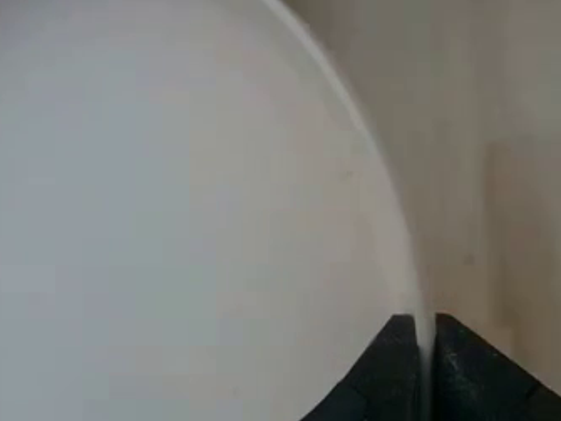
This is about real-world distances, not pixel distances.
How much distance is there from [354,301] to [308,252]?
15mm

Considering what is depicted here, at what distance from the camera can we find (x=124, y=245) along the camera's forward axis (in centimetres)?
14.5

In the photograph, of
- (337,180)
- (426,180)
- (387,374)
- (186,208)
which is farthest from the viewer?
(426,180)

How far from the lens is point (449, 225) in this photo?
19.9 cm

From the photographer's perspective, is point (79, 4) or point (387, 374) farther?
point (79, 4)

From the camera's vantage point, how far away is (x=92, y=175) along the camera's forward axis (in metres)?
0.147

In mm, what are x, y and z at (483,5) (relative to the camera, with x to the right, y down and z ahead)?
(80, -81, 210)

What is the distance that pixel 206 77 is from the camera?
12.9cm

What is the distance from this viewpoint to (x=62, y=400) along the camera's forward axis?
155 millimetres

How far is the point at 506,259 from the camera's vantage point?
0.188 m

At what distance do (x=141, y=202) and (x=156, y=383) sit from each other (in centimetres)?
4.6

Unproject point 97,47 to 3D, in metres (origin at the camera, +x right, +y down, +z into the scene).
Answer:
(-0.042, -0.038, 0.141)

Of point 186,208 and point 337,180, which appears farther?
point 186,208

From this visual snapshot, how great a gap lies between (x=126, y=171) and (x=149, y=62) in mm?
27

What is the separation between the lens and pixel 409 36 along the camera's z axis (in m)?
0.220

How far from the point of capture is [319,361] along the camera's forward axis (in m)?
0.118

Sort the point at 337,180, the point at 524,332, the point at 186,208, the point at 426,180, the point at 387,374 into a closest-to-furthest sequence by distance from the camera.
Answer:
the point at 387,374, the point at 337,180, the point at 186,208, the point at 524,332, the point at 426,180

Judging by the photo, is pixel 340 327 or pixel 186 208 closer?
pixel 340 327

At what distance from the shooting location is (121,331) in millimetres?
148

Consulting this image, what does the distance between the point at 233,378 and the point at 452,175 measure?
0.385ft

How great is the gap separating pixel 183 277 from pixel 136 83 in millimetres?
47

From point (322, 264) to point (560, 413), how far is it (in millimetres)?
64

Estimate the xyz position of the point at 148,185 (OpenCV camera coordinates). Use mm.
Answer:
(-31, -6, 140)
